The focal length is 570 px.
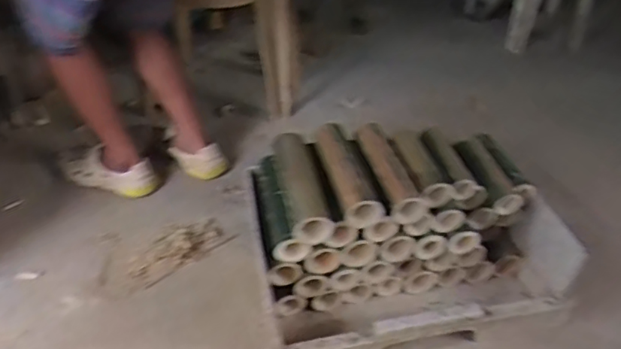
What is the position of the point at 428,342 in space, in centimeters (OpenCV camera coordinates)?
(22.2, 31.5, 106.1)

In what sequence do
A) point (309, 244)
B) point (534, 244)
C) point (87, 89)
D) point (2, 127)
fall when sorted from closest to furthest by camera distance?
1. point (309, 244)
2. point (534, 244)
3. point (87, 89)
4. point (2, 127)

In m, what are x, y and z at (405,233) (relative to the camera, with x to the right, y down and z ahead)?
(0.178, 0.110, 1.058)

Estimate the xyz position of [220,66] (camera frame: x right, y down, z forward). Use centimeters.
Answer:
(-32.7, -39.3, 206.0)

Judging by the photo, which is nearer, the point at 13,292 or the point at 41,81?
the point at 13,292

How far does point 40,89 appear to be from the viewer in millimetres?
1651

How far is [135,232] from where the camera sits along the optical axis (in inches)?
51.48

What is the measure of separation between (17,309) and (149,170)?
41.5 cm

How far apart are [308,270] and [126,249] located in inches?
18.69

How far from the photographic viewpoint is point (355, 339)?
100.3 centimetres

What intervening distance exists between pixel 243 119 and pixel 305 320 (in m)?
0.797

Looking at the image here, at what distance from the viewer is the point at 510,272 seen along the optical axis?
3.882ft

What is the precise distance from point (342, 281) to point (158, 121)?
806mm

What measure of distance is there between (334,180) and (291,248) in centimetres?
14.8

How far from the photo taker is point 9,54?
5.176ft

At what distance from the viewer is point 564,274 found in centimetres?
107.5

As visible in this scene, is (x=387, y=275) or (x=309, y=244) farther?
(x=387, y=275)

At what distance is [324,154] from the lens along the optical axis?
1.087 meters

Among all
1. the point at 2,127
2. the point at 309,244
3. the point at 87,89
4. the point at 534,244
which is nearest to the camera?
the point at 309,244

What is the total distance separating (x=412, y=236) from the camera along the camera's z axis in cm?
106.5

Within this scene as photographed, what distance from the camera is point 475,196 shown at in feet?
3.725

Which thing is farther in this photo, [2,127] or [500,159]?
[2,127]

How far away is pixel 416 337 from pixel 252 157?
25.74 inches
